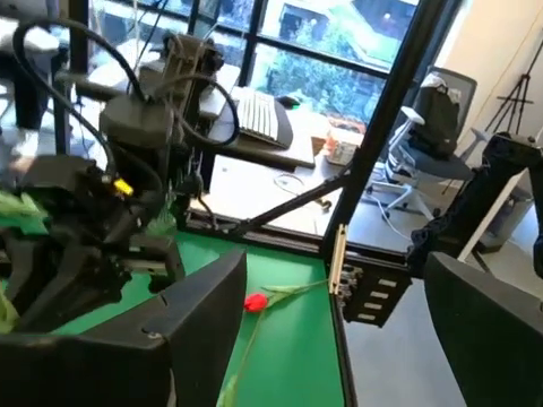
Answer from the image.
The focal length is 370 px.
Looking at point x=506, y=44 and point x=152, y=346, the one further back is point x=506, y=44.
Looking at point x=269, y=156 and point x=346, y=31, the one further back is point x=346, y=31.
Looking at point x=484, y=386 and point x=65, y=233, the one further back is point x=65, y=233.
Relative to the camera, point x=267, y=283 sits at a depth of 76.2 cm.
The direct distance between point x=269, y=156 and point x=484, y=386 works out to 109.2 cm.
